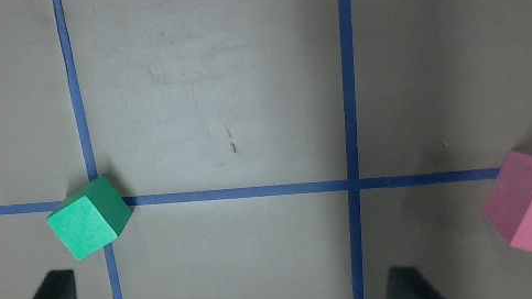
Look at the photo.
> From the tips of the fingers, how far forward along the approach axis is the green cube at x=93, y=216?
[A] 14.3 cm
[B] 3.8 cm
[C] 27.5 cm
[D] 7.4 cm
C
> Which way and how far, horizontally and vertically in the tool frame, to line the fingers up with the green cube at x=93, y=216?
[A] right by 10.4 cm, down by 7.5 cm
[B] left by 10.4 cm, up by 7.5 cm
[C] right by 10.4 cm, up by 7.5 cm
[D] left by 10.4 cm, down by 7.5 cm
D
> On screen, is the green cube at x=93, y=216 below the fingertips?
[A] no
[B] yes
A
